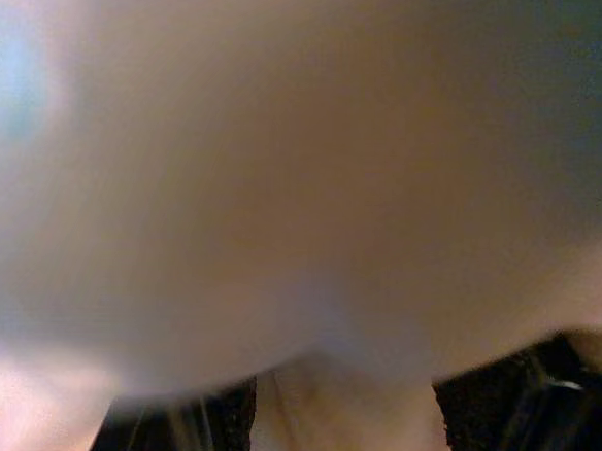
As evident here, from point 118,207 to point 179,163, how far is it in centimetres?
1.8

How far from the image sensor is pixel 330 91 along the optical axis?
87 millimetres

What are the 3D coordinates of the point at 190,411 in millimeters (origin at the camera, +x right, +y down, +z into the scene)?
(-16, 28, 62)

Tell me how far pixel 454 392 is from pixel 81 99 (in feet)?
0.293

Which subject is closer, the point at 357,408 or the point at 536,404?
the point at 536,404

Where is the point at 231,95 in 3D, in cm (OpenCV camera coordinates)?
(-1.5, -2.7, 8.7)

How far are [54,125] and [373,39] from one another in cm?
6.6

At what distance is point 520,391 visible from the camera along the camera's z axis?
61mm

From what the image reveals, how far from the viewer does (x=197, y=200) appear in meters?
0.090

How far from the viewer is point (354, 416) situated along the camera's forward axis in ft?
0.293

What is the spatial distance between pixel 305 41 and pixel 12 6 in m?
0.051

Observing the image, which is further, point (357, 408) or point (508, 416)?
point (357, 408)

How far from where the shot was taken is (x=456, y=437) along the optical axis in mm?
75

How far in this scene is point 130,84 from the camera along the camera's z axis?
0.274ft

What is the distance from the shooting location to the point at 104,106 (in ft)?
0.275

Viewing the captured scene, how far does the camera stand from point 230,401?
0.228ft

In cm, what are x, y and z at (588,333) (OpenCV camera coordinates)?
(4.6, 1.7, 6.6)

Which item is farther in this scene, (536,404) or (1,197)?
(1,197)

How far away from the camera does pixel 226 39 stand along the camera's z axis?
8.5 cm
